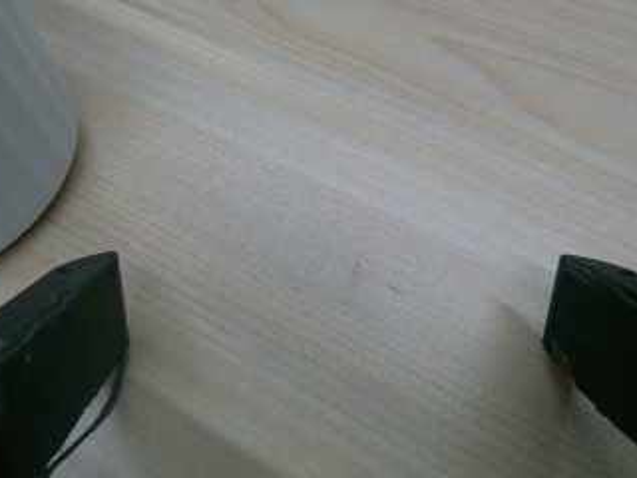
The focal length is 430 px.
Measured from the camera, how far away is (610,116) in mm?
134

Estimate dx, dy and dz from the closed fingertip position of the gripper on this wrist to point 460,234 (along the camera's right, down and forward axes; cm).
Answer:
(3.4, -0.8, 0.1)

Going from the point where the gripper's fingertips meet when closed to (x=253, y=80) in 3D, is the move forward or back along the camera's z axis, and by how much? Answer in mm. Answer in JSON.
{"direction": "forward", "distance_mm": 23}

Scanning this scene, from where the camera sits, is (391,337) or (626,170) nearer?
(391,337)

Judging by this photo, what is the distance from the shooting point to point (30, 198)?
0.103 meters

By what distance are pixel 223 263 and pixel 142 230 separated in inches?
0.95

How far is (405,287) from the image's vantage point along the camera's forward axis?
106mm

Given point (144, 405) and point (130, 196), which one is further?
point (130, 196)

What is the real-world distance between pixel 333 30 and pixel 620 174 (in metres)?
0.098

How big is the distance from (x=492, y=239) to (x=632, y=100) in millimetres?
71

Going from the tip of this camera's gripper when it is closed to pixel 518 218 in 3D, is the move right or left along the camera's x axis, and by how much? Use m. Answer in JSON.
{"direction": "right", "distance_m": 0.050}

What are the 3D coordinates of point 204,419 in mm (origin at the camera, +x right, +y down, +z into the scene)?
(-24, 38, 91)

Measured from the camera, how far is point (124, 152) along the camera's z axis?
12.1cm

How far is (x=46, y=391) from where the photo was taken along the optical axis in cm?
5.9

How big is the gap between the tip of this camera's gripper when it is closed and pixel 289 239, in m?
0.012

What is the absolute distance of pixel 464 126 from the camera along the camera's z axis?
130 millimetres

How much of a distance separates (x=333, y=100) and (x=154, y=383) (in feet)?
0.306

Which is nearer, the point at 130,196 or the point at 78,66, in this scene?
the point at 130,196

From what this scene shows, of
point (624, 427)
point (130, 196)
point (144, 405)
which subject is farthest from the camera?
point (130, 196)

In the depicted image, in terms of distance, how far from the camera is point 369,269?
108 millimetres

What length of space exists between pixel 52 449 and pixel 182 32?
0.430 feet

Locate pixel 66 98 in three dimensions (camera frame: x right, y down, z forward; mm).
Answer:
(-69, -38, 114)

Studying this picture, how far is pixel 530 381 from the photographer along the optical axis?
3.85 inches

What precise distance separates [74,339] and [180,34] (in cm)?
11.6

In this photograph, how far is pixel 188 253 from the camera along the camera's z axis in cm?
10.8

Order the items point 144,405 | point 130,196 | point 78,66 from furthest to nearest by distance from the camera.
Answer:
point 78,66, point 130,196, point 144,405

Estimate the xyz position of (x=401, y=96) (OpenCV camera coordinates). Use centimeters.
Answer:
(2.5, -4.4, 13.4)
